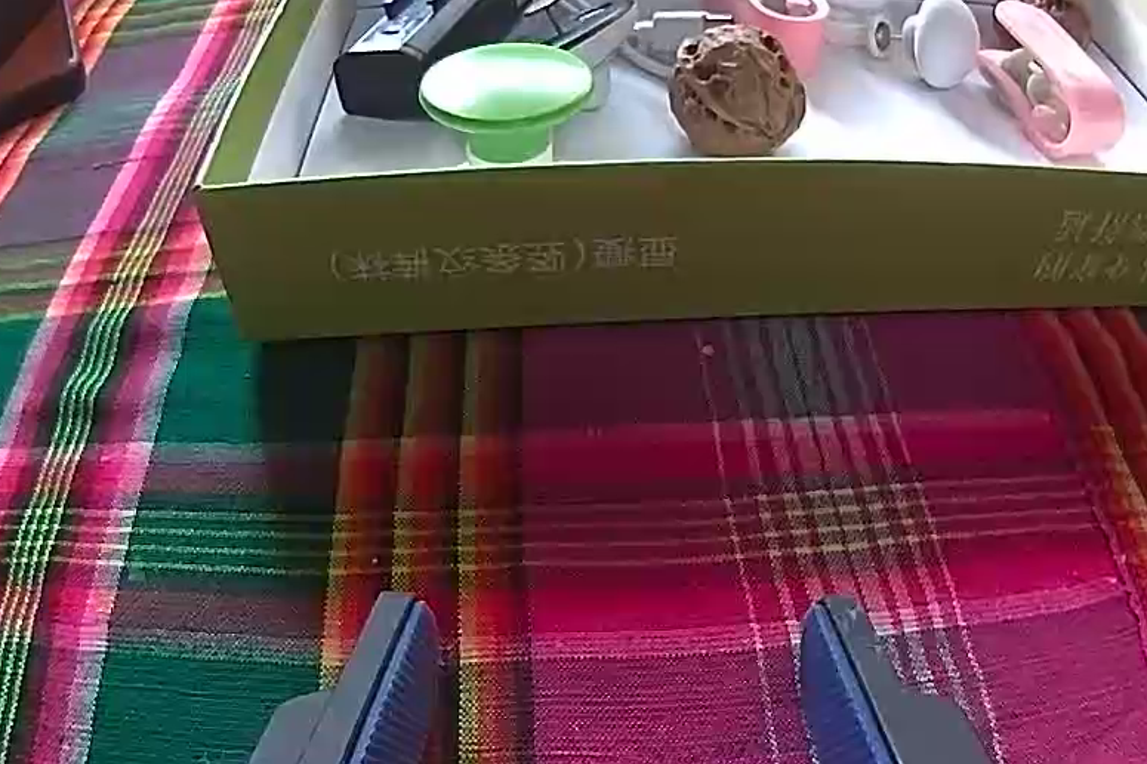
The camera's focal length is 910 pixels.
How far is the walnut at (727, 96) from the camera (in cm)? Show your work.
Physical size: about 2.8 cm
Edge pixels: (678, 123), (789, 63)
Size in pixels = sqrt((789 - 678)^2 + (123 - 63)^2) = 126 px
Depth = focal length * physical size / size in pixels = 910 * 2.8 / 126 = 20.2 cm
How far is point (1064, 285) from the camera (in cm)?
16.6
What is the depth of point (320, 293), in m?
0.154
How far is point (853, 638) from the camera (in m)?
0.100
